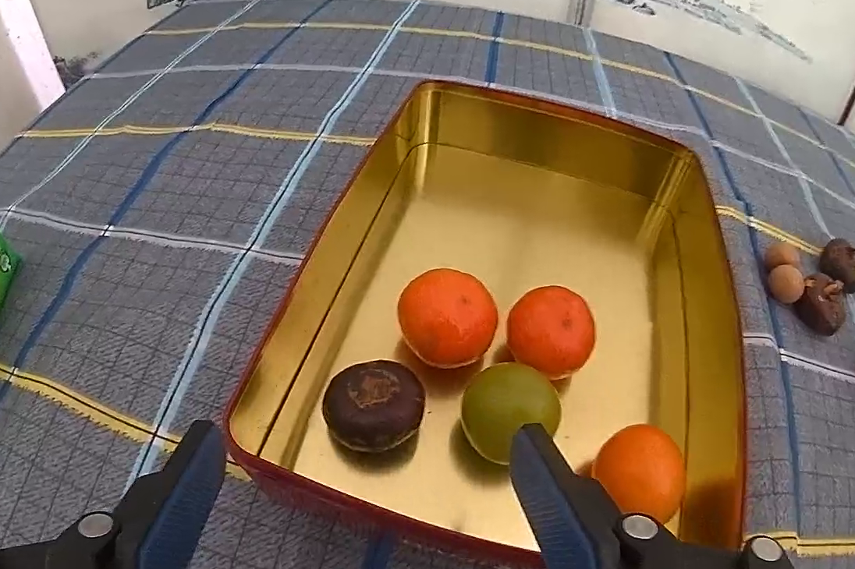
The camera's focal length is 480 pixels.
Turn the picture upside down. Is the green round fruit at 509,409 now to the right or left of the dark brown round mangosteen?

left

With the camera turned upside down around its lens axis, which side of the green round fruit at 509,409 would the dark brown round mangosteen be on, left or right?

right

